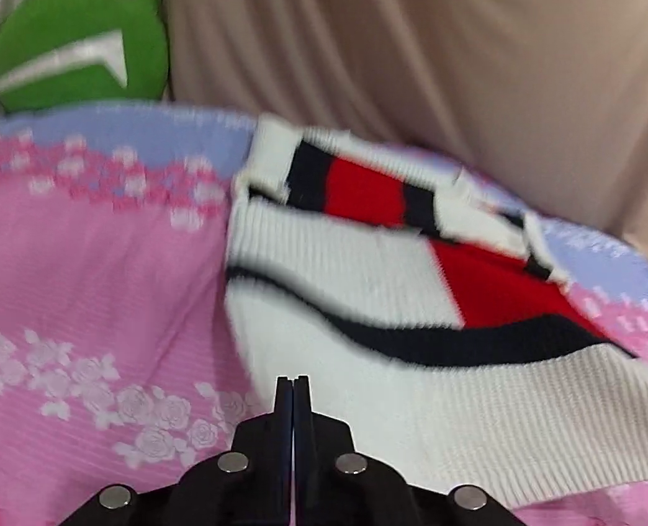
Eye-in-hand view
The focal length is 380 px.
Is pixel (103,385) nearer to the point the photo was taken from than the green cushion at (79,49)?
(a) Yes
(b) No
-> (a) Yes
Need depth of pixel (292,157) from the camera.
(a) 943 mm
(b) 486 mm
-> (b) 486 mm
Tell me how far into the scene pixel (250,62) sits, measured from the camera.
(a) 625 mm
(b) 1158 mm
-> (a) 625 mm
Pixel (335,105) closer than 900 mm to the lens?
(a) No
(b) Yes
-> (b) Yes
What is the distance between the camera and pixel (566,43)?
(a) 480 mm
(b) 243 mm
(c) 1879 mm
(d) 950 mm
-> (a) 480 mm
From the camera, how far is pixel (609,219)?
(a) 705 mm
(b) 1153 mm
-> (a) 705 mm
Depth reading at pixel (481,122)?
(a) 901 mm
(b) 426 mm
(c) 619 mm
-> (c) 619 mm
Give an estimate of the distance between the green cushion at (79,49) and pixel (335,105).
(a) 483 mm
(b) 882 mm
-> (a) 483 mm
